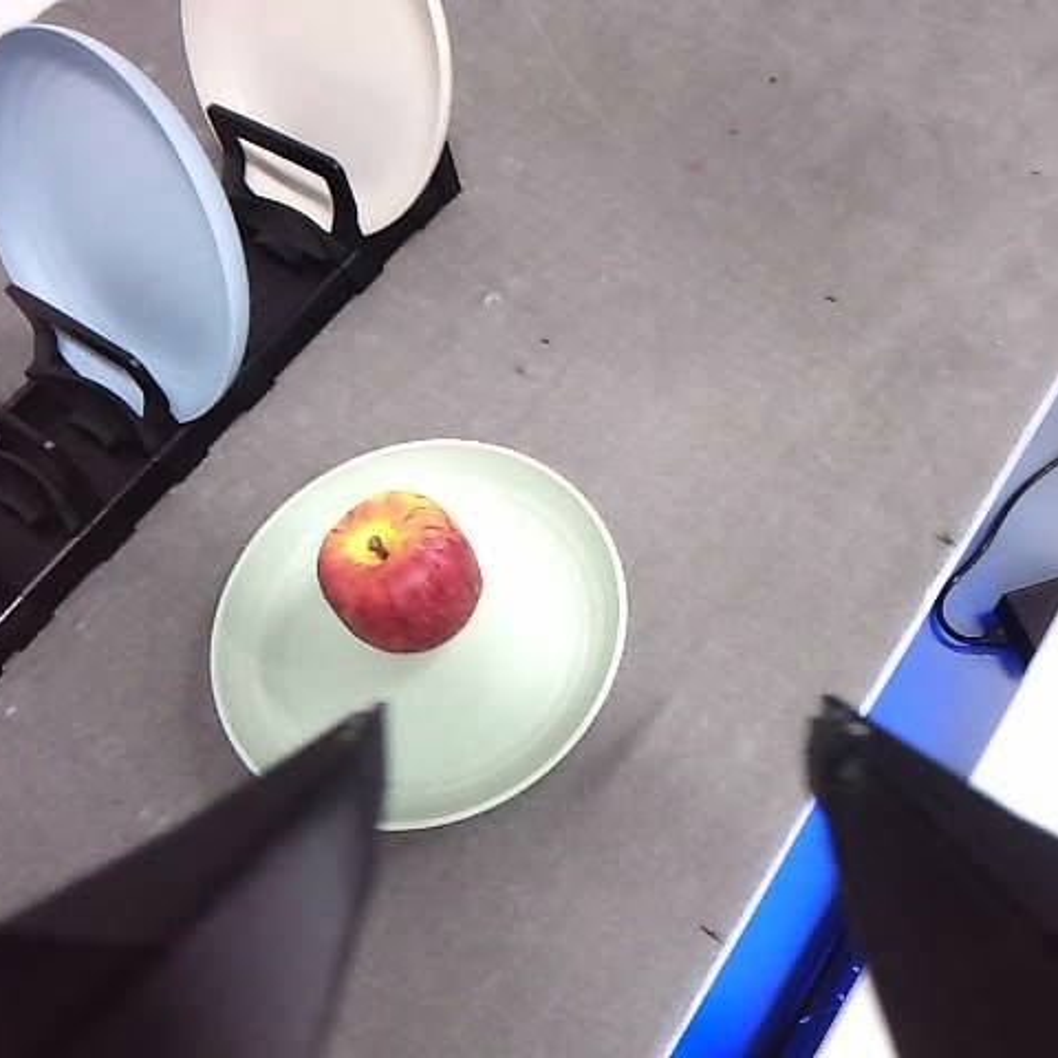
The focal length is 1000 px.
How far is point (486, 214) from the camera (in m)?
0.636
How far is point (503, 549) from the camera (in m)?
0.514
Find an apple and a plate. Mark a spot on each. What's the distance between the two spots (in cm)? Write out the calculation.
Apple: at (400, 574), depth ≈ 45.1 cm
Plate: at (488, 706), depth ≈ 47.9 cm
Offset across the image ≈ 7.4 cm
Depth offset = 47.9 − 45.1 = 2.8 cm
Total distance = √(offset across the image² + depth offset²) = √(7.4² + 2.8²) = 7.9 cm
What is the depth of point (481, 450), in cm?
53.2
